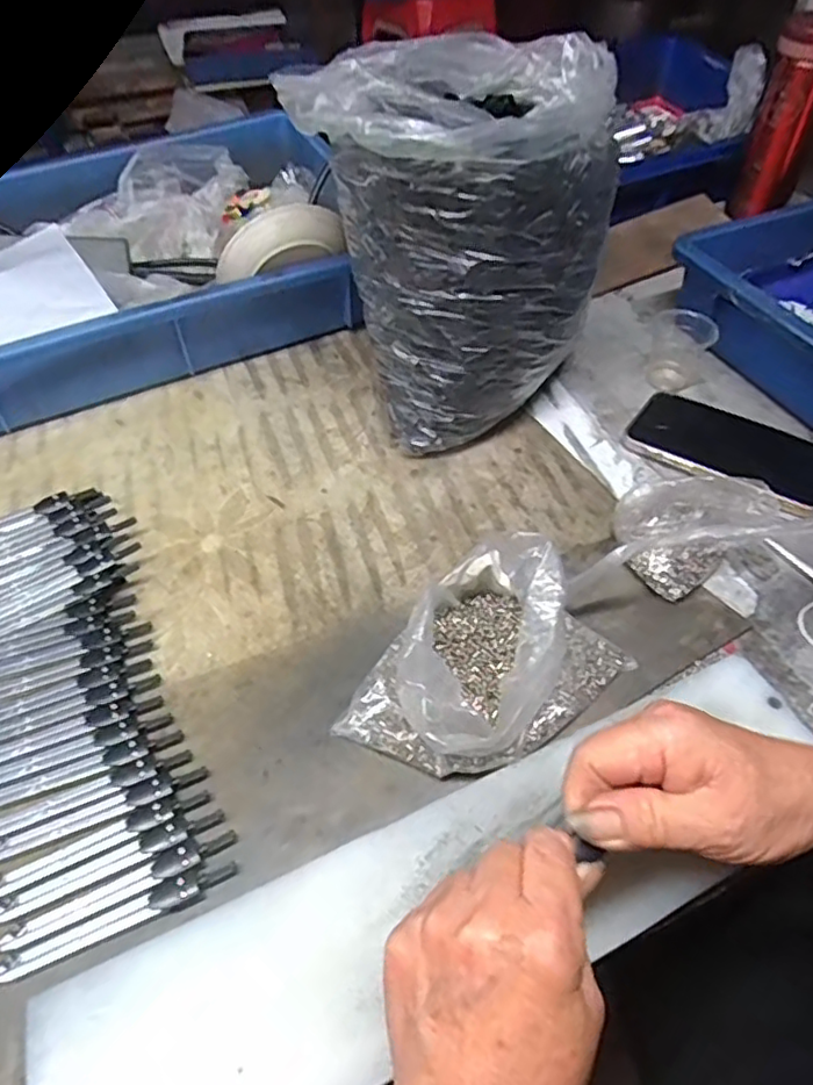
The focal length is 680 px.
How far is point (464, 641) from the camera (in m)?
0.355
